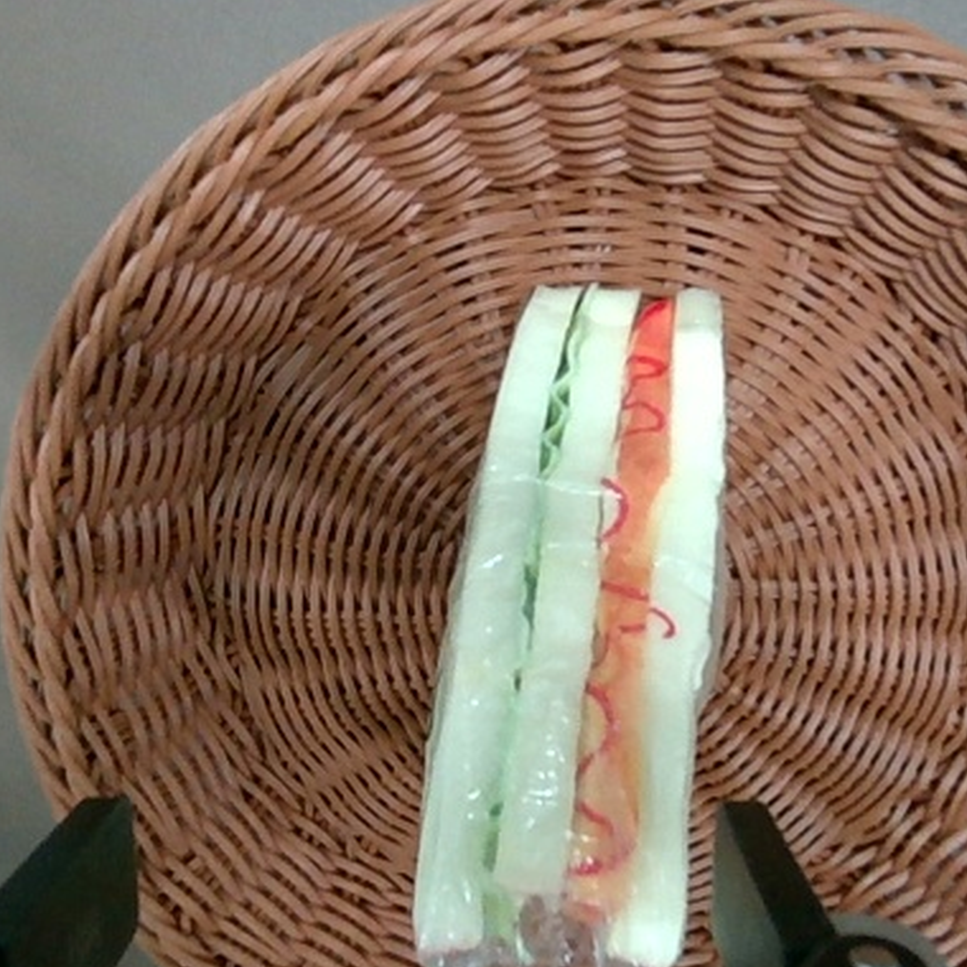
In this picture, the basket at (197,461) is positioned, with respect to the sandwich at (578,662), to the left.
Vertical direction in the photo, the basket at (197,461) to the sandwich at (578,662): down.
